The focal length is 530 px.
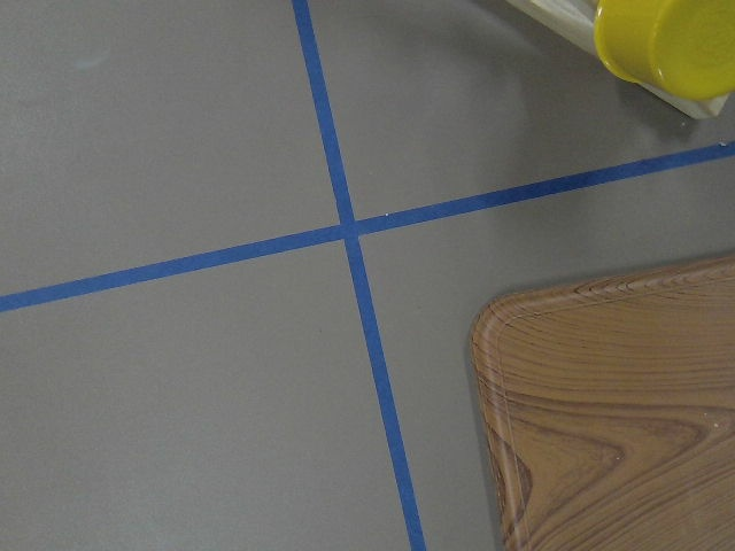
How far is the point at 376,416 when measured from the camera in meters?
0.361

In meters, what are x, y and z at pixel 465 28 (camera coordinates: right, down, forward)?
(0.066, -0.167, 0.356)

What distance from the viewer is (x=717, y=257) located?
0.363 meters

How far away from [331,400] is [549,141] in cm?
22.8

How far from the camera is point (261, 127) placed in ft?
1.152

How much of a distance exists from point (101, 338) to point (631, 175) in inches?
14.64

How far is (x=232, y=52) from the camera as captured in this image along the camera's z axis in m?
0.349

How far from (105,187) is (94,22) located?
0.107m

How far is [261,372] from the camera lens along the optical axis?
14.04 inches

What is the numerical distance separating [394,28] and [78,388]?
1.040 ft

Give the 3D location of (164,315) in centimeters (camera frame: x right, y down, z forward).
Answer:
(-13.4, 2.5, 35.2)

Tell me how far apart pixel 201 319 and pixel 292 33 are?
0.198 m

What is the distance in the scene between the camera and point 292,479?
0.360 m

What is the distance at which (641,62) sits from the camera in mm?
280

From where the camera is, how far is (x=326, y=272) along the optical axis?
35.6 cm

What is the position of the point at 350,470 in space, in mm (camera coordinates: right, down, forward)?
(-11, 130, 361)

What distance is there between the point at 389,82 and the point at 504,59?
79 millimetres

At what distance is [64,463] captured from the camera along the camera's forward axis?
1.155 ft
